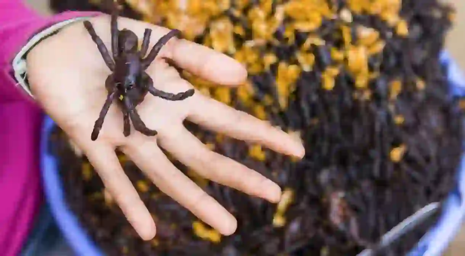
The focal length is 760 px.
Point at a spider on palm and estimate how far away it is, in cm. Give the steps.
Pixel: (130, 74)
Endpoints: (116, 10), (129, 134)
Apparent span = √((129 - 116)² + (134 - 10)²) = 125 px
Actual span ≈ 7.5 cm
Depth = focal length × actual span / apparent span = 760 × 7.5 / 125 = 45.6 cm
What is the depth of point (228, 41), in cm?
54.9
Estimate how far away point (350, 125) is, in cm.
54.0
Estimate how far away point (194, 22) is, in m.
0.556
